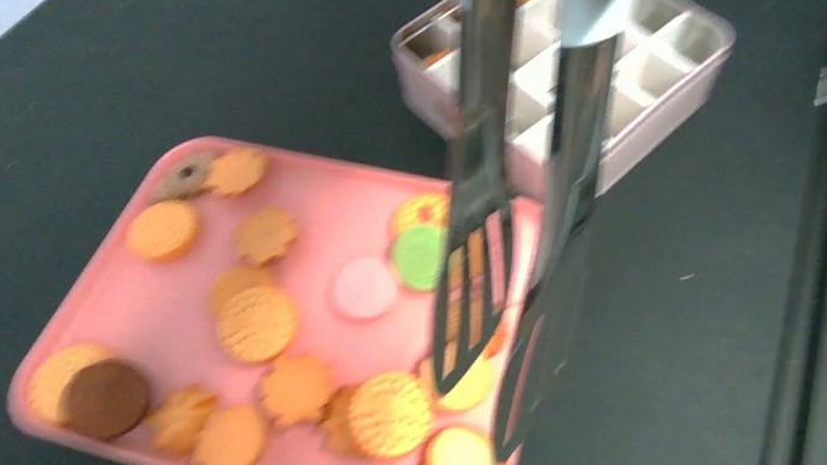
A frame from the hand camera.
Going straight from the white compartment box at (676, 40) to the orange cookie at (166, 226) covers 0.391 m.
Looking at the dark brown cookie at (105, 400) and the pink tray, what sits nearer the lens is the dark brown cookie.
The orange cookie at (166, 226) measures 0.050 m across.
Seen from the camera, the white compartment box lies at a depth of 0.395 m.
